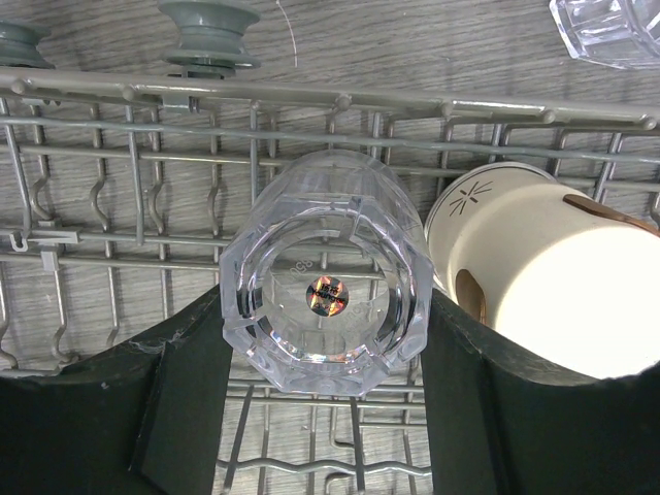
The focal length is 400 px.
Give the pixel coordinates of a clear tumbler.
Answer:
[325, 300]

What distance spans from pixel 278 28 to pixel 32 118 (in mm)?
127

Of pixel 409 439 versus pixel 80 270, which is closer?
pixel 80 270

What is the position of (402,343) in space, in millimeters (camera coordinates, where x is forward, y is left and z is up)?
(119, -21, -28)

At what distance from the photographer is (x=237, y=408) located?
0.251 metres

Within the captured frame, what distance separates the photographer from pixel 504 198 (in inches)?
6.25

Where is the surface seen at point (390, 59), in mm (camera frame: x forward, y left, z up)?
(191, -29, 90)

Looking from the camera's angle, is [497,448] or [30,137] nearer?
[497,448]

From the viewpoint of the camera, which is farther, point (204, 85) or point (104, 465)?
point (204, 85)

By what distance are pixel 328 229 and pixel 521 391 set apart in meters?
0.066

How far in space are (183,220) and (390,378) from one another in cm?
15.2

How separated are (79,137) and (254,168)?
8.8 centimetres

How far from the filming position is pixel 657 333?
13.2 cm

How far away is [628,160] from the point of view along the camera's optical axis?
201mm

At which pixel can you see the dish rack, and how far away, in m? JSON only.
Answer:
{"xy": [104, 206], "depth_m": 0.210}

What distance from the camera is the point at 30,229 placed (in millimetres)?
207

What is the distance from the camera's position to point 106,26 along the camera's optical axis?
18.4 centimetres

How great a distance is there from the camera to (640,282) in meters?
0.126

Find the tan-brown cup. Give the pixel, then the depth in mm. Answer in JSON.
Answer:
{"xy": [547, 278], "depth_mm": 125}

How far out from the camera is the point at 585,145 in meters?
0.204
